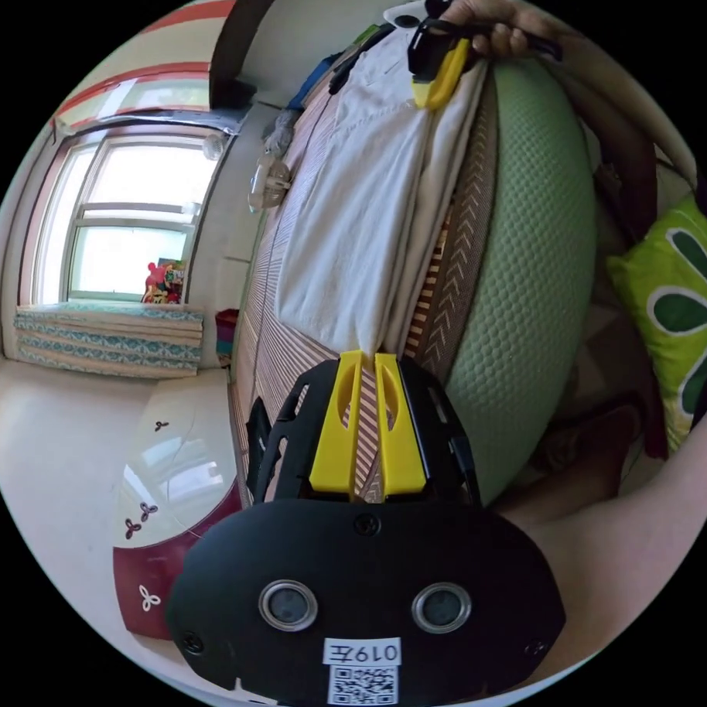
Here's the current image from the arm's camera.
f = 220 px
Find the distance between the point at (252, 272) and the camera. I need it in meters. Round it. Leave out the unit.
1.61

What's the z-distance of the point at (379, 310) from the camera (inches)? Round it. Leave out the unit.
8

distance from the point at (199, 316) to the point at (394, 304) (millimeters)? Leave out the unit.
2312

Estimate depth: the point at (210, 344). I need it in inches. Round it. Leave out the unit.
83

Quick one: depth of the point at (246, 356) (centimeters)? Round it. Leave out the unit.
130

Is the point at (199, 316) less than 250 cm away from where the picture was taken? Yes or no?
yes

